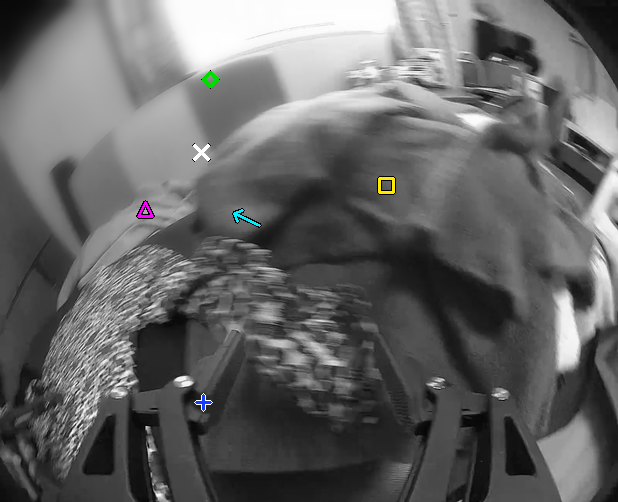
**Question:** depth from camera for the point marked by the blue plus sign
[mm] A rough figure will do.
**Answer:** 66

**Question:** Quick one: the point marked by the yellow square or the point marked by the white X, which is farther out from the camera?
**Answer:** point marked by the white X

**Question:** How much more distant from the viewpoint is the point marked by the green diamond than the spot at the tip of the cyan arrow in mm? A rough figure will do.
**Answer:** 491

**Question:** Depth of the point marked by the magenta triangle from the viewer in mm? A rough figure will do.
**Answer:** 740

